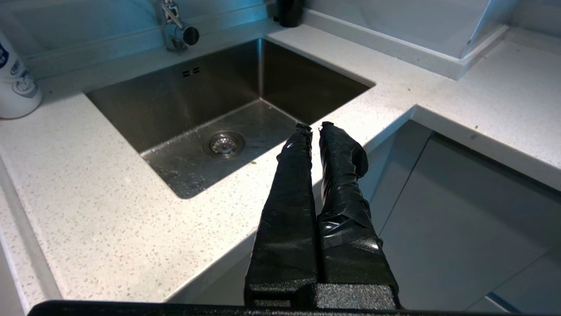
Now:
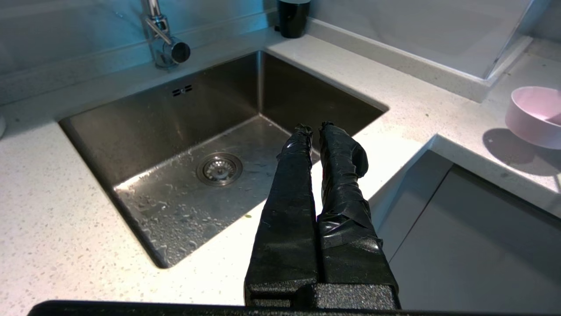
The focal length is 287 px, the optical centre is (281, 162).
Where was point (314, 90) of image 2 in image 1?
[310, 72]
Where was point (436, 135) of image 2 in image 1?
[416, 105]
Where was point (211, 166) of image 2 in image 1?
[216, 142]
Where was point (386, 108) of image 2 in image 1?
[373, 84]
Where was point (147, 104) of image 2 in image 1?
[161, 83]
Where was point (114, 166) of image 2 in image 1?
[132, 139]
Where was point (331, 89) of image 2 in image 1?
[325, 71]
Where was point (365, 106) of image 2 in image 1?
[354, 83]
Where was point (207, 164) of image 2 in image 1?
[213, 140]
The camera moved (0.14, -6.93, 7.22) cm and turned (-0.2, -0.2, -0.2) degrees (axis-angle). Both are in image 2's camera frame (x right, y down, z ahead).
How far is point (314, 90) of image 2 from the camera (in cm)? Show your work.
Same point in image 1: (310, 72)
Lens distortion: small
Corrected for the turn = (310, 72) rotated by (0.2, 0.2, 0.2) degrees = (311, 71)
Parallax in y = 71 - 90 = -19 px
Pixels from centre = 71 - 162 = -91 px
Depth = (focal length * move down - pixels from centre * move ahead) / parallax = (287 * (-6.93) - (-91) * 7.22) / (-19) = (-1988.91 - (-657.02)) / (-19) = -1331.89 / (-19) = 70.1 cm
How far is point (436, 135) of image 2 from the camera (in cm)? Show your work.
Same point in image 1: (416, 105)
Lens distortion: small
Corrected for the turn = (416, 105) rotated by (0.2, 0.2, 0.2) degrees = (418, 104)
Parallax in y = 104 - 135 = -31 px
Pixels from centre = 104 - 162 = -58 px
Depth = (focal length * move down - pixels from centre * move ahead) / parallax = (287 * (-6.93) - (-58) * 7.22) / (-31) = (-1988.91 - (-418.76)) / (-31) = -1570.15 / (-31) = 50.7 cm
